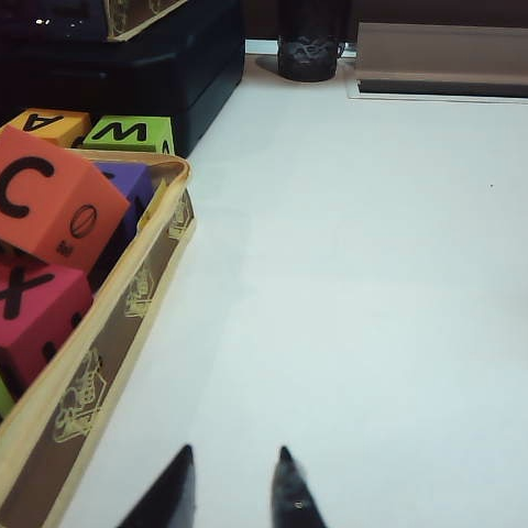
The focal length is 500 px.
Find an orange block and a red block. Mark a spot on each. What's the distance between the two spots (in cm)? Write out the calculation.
Orange block: pixel (34, 193), depth: about 23.3 cm
Red block: pixel (12, 312), depth: about 21.2 cm
Gap across the image: about 5.4 cm
Depth gap = 23.3 - 21.2 = 2.1 cm
Distance = sqrt(gap across the image^2 + depth gap^2) = sqrt(5.4^2 + 2.1^2) = 5.8 cm
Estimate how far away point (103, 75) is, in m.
0.377
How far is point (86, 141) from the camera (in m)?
0.354
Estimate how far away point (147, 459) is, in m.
0.220
